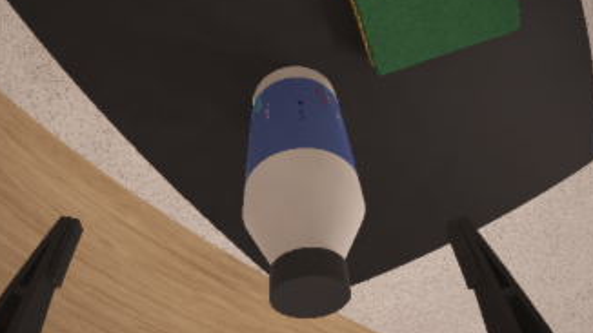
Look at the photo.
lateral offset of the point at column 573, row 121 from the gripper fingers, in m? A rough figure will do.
0.25 meters right

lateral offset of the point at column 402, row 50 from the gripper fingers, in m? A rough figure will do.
0.08 meters right

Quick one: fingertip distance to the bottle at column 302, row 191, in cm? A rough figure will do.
6 centimeters

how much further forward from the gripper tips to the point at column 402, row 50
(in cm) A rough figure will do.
13 centimeters

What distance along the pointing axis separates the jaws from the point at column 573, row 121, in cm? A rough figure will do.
15 centimeters

